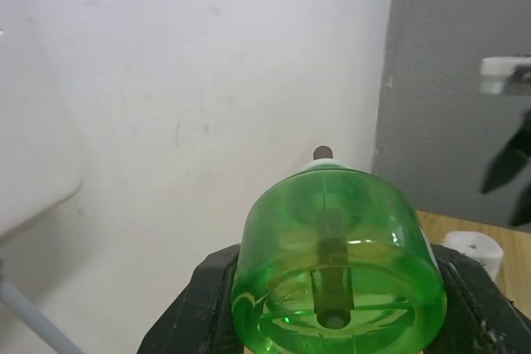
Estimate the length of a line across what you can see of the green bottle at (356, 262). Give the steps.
Physical span ≈ 4.1 cm
Opposite edges: (233, 312), (423, 235)
Apparent span = √((423 − 233)² + (312 − 235)²) = 205 px
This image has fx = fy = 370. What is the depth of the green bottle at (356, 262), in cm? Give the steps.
Distance from the camera = focal length × physical span / apparent span = 370 × 4.1 / 205 = 7.4 cm
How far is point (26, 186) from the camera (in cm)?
13.4
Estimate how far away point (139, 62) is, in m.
0.199
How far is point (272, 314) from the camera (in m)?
0.072
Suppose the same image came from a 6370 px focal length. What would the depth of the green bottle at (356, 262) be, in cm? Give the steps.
Distance from the camera = focal length × physical span / apparent span = 6370 × 4.1 / 205 = 127.4 cm
